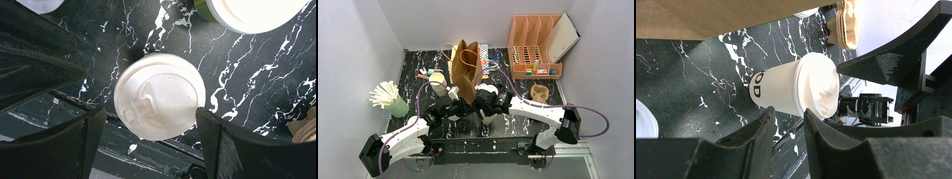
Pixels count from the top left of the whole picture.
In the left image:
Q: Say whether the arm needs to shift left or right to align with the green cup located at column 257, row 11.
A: Hmm, right.
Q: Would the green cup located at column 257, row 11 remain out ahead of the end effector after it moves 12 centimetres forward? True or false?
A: False.
